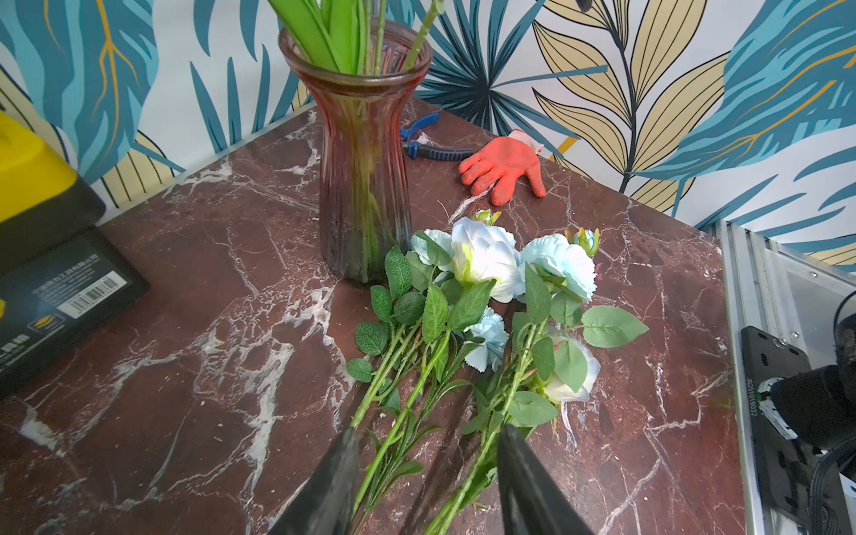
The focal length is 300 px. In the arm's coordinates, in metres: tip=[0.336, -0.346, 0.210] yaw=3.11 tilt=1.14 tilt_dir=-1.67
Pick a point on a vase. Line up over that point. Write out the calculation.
Vase: pixel (364, 201)
Going straight down, the gripper lands at: (392, 487)
Offset right in the picture ≈ -0.045 m
Offset up in the picture ≈ 0.186 m
Picture right, in the arm's axes = (cos(yaw), sin(yaw)) = (cos(3.11), sin(3.11)) = (-1.000, 0.032)
Picture up, in the arm's axes = (-sin(yaw), cos(yaw)) = (-0.032, -1.000)
Move = offset right × picture right + offset up × picture up = -0.045 × (-1.000, 0.032) + 0.186 × (-0.032, -1.000) = (0.039, -0.187) m
New position = tip + move = (0.336, -0.346) + (0.039, -0.187) = (0.375, -0.533) m
Distance to move = √(0.039² + (-0.187)²) = 0.191 m
Lined up before the move (within 0.02 m)? 0.191 ≥ 0.02, so no
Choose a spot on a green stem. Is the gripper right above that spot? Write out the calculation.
Green stem: pixel (438, 350)
Going straight down, the gripper lands at: (392, 487)
Offset right in the picture ≈ 0.032 m
Offset up in the picture ≈ 0.094 m
Picture right, in the arm's axes = (cos(yaw), sin(yaw)) = (cos(3.11), sin(3.11)) = (-1.000, 0.032)
Picture up, in the arm's axes = (-sin(yaw), cos(yaw)) = (-0.032, -1.000)
Move = offset right × picture right + offset up × picture up = 0.032 × (-1.000, 0.032) + 0.094 × (-0.032, -1.000) = (-0.035, -0.093) m
New position = tip + move = (0.336, -0.346) + (-0.035, -0.093) = (0.301, -0.439) m
Distance to move = √((-0.035)² + (-0.093)²) = 0.099 m
Lined up (within 0.02 m)? 0.099 ≥ 0.02, so no
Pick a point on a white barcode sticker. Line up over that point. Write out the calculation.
White barcode sticker: pixel (96, 292)
Going straight down, the gripper lands at: (392, 487)
Offset right in the picture ≈ -0.267 m
Offset up in the picture ≈ 0.126 m
Picture right, in the arm's axes = (cos(yaw), sin(yaw)) = (cos(3.11), sin(3.11)) = (-1.000, 0.032)
Picture up, in the arm's axes = (-sin(yaw), cos(yaw)) = (-0.032, -1.000)
Move = offset right × picture right + offset up × picture up = -0.267 × (-1.000, 0.032) + 0.126 × (-0.032, -1.000) = (0.263, -0.135) m
New position = tip + move = (0.336, -0.346) + (0.263, -0.135) = (0.599, -0.481) m
Distance to move = √(0.263² + (-0.135)²) = 0.296 m
Lined up before the move (within 0.02 m)? 0.296 ≥ 0.02, so no
